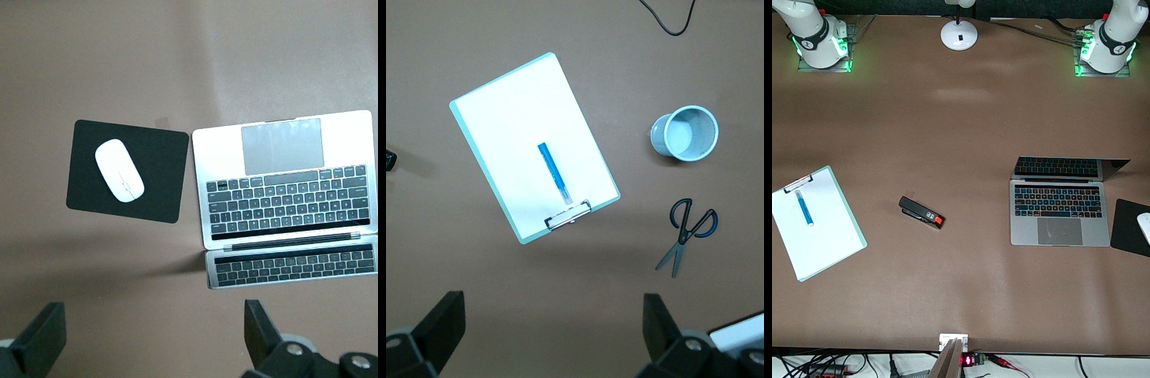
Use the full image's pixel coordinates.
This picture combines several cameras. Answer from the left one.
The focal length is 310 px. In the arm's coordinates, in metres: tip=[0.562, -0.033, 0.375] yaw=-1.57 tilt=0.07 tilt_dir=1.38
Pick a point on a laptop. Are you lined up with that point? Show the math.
Laptop: pixel (283, 185)
Going straight down, the gripper lands at: (186, 211)
Offset right in the picture ≈ 0.169 m
Offset up in the picture ≈ 0.044 m
Picture right, in the arm's axes = (cos(yaw), sin(yaw)) = (cos(-1.57), sin(-1.57)) = (0.001, -1.000)
Picture up, in the arm's axes = (-sin(yaw), cos(yaw)) = (1.000, 0.001)
Move = offset right × picture right + offset up × picture up = 0.169 × (0.001, -1.000) + 0.044 × (1.000, 0.001) = (0.044, -0.169) m
Goal = tip + move = (0.562, -0.033) + (0.044, -0.169) = (0.606, -0.202) m
Length of the move = √(0.044² + (-0.169)²) = 0.175 m
Lined up (within 0.02 m)? 0.175 ≥ 0.02, so no
